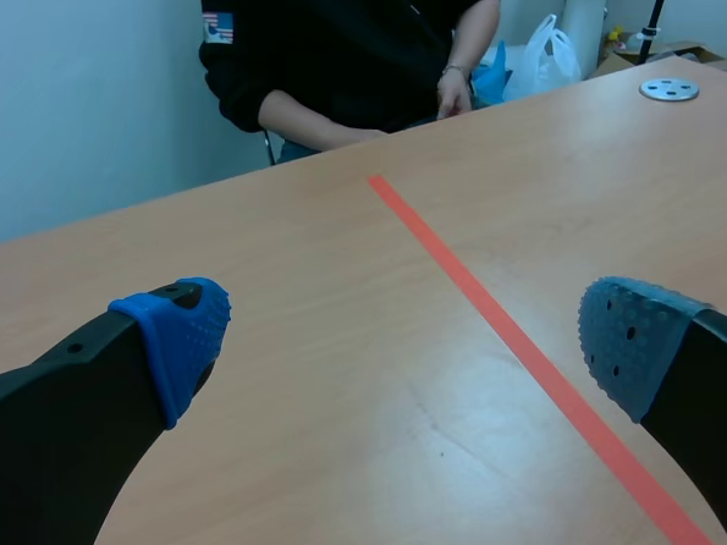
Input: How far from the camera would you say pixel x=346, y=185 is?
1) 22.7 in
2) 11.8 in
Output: 1
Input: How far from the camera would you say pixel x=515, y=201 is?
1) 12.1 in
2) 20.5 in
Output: 2
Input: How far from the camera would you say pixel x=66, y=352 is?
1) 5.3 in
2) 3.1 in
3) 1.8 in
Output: 2
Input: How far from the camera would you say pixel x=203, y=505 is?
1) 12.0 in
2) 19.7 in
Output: 1
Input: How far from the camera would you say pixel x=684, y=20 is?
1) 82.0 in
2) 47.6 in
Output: 1
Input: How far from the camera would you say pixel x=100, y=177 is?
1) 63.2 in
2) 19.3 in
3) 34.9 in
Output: 3
